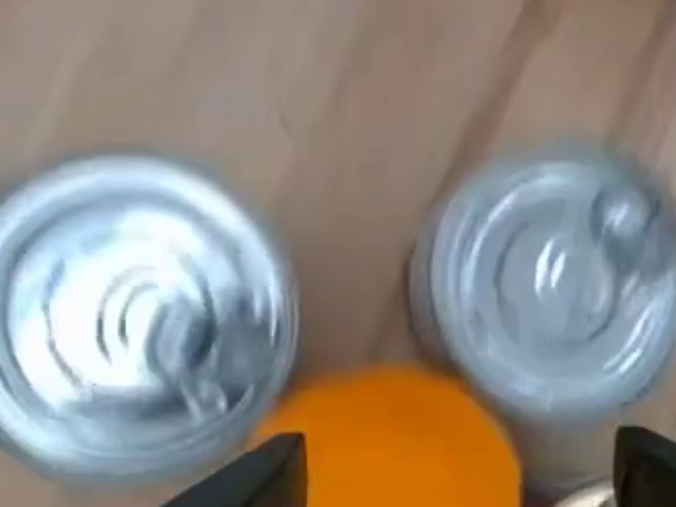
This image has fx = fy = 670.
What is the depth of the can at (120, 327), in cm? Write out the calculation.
True size ≈ 8.1 cm
Edges: (120, 155), (120, 481)
Size in pixels = 481 - 155 = 326 px
Distance from the camera = focal length * true size / size in pixels = 670 * 8.1 / 326 = 16.6 cm
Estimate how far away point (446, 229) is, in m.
0.189
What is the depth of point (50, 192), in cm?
16.1
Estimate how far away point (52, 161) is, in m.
0.193
